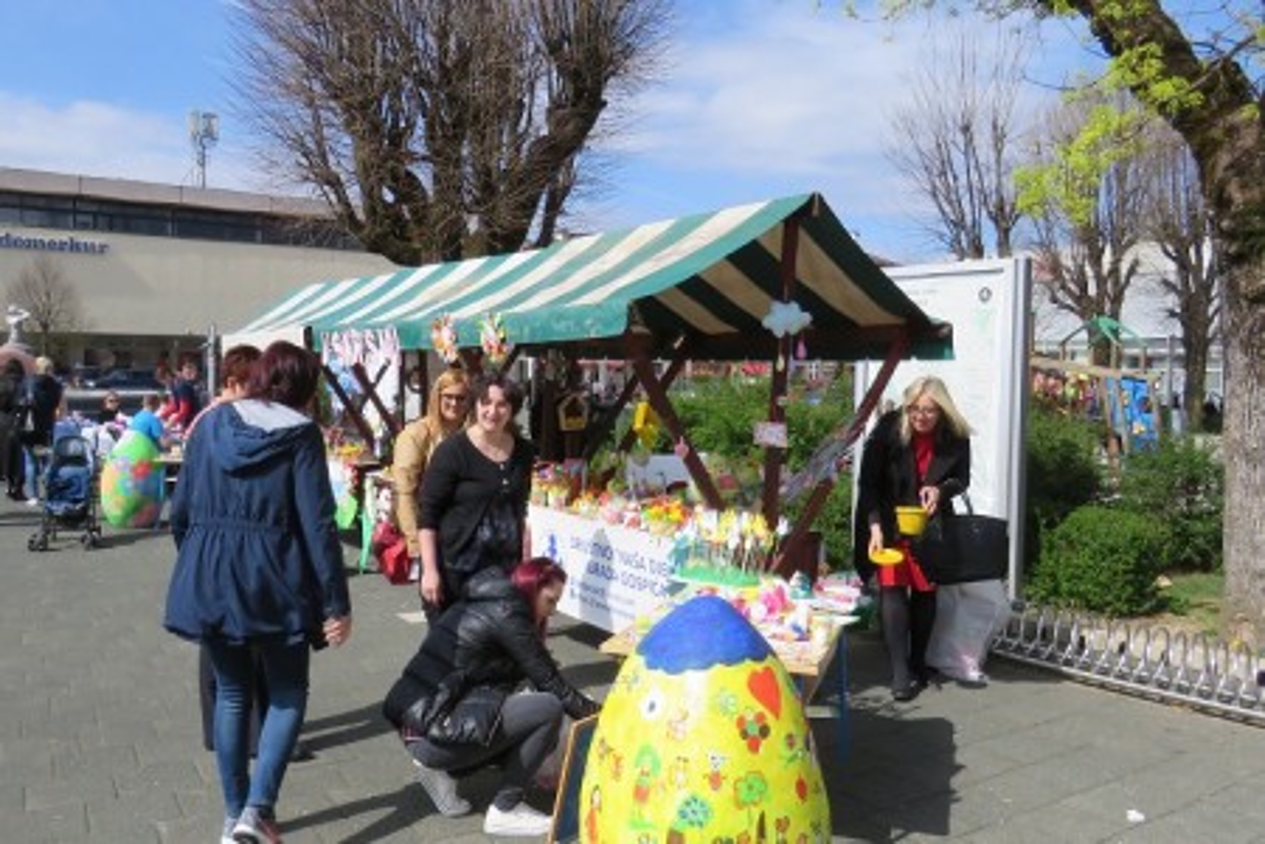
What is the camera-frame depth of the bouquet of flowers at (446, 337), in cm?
669.3
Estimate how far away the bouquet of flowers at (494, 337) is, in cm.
597.3
